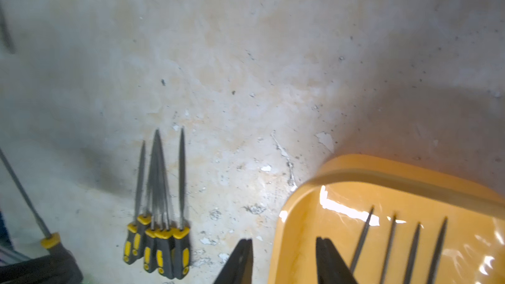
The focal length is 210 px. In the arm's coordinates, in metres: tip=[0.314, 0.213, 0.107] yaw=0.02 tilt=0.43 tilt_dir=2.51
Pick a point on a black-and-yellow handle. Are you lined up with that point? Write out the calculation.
Black-and-yellow handle: at (180, 253)
Spot straight below the gripper: (298, 211)
Error right in the picture ≈ -0.154 m
Error up in the picture ≈ -0.114 m
Picture right, in the arm's axes = (cos(yaw), sin(yaw)) = (cos(0.02), sin(0.02)) = (1.000, 0.020)
Picture up, in the arm's axes = (-sin(yaw), cos(yaw)) = (-0.020, 1.000)
Move = error right * picture right + error up * picture up = -0.154 * (1.000, 0.020) + (-0.114) * (-0.020, 1.000) = (-0.152, -0.117) m
New position = tip + move = (0.314, 0.213) + (-0.152, -0.117) = (0.162, 0.096) m
Distance to move = sqrt((-0.152)^2 + (-0.117)^2) = 0.192 m
Lined up (within 0.02 m)? 0.192 >= 0.02, so no
